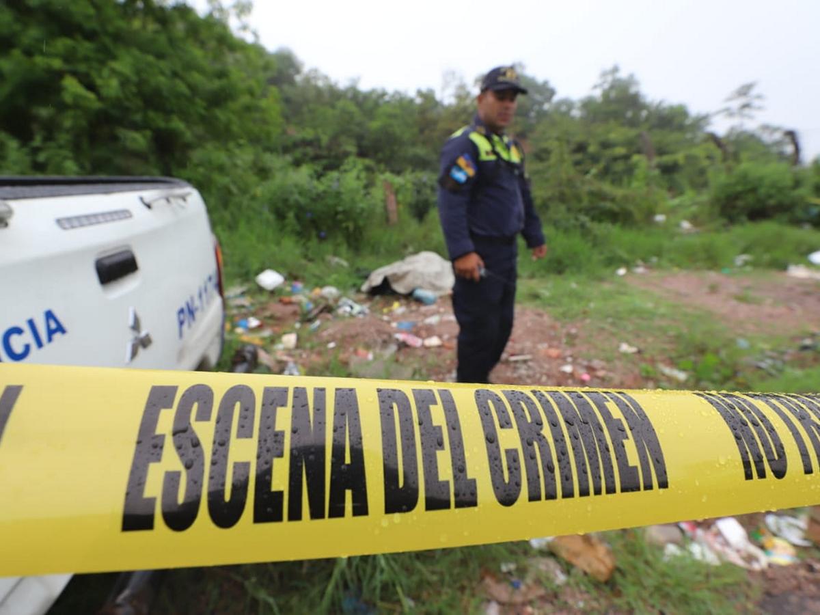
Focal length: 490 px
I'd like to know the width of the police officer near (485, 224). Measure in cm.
About 41.1 cm, judging by the image.
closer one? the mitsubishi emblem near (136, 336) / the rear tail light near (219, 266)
That would be the mitsubishi emblem.
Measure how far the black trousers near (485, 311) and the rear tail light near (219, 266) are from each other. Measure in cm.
Roughly 106.0 cm.
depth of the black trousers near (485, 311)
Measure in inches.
It's roughly 80.9 in from the lens.
